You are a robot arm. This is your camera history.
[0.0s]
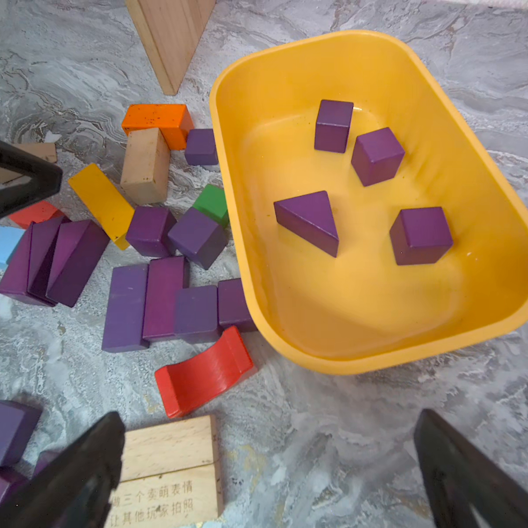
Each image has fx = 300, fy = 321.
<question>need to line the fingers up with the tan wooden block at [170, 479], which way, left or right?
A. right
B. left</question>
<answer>B.</answer>
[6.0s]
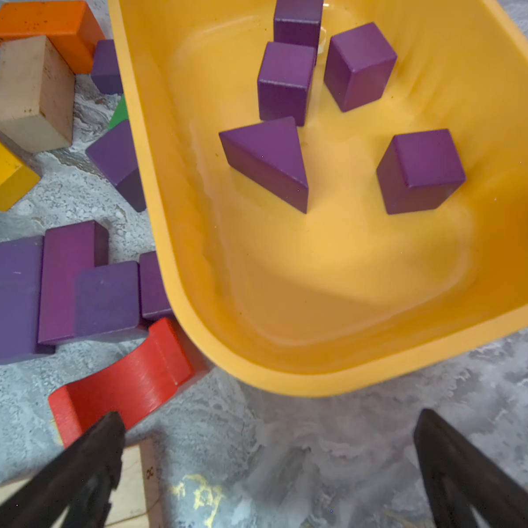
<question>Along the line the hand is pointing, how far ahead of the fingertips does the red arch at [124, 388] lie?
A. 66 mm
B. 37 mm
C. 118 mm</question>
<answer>B.</answer>
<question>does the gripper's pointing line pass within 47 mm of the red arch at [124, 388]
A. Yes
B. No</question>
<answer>B.</answer>
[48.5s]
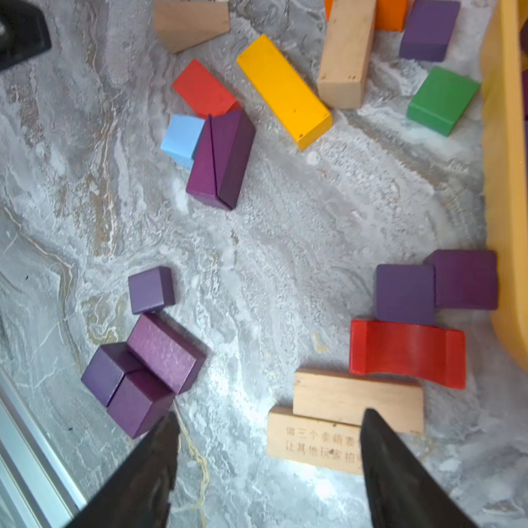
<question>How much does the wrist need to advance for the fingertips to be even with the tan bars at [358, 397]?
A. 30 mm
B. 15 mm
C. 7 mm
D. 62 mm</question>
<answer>D.</answer>
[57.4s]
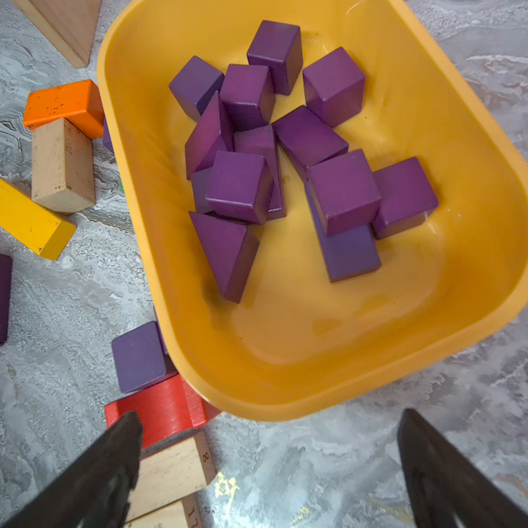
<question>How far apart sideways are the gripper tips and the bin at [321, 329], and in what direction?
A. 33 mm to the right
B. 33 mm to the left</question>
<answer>A.</answer>
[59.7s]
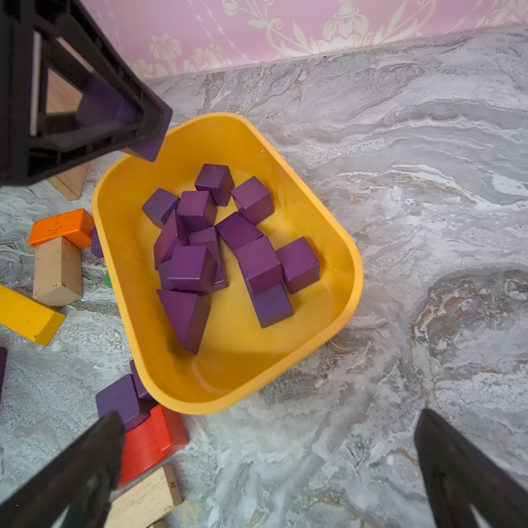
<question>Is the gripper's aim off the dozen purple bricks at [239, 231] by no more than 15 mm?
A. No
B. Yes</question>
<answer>A.</answer>
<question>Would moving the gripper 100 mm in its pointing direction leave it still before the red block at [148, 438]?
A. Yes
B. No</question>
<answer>B.</answer>
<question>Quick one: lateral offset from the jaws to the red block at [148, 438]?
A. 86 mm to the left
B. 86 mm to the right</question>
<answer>A.</answer>
